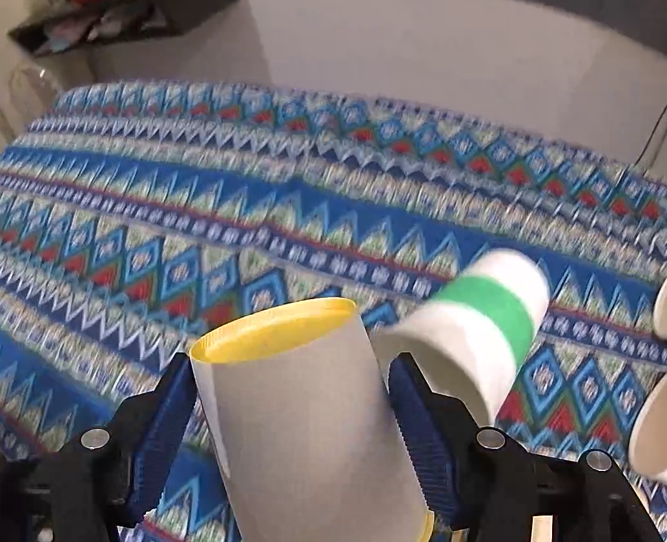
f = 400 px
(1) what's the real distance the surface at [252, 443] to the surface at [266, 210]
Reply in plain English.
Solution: From the surface at [252, 443] to the surface at [266, 210] it is 21.9 cm.
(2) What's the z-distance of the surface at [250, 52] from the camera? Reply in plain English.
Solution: In camera coordinates, the surface at [250, 52] has a depth of 103.6 cm.
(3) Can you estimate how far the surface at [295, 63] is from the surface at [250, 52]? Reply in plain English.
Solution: The straight-line distance between the surface at [250, 52] and the surface at [295, 63] is 14.9 cm.
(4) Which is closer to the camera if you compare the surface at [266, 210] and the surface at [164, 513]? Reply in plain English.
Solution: Between the surface at [266, 210] and the surface at [164, 513], the lens is nearest to the surface at [164, 513].
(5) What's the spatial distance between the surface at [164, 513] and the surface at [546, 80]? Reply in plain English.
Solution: The estimated distance from the surface at [546, 80] to the surface at [164, 513] is 110.0 cm.
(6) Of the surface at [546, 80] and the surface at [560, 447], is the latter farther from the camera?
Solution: No.
